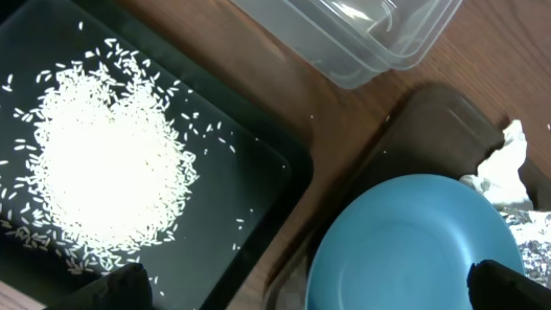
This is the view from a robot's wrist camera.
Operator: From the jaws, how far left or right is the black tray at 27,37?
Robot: 21.4 centimetres left
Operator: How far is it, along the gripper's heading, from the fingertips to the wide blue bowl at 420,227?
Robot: 19.2 centimetres
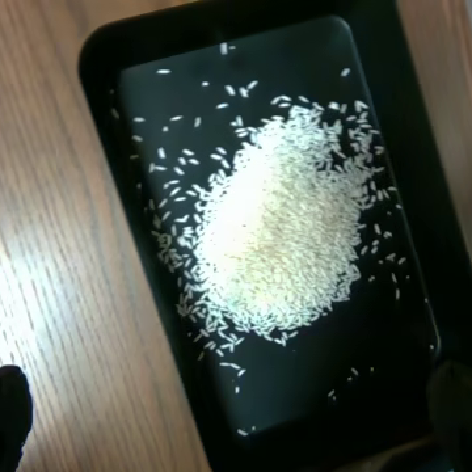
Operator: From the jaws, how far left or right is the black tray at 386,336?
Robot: 10.9 centimetres right
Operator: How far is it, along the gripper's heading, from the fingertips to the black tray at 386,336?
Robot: 16.1 centimetres
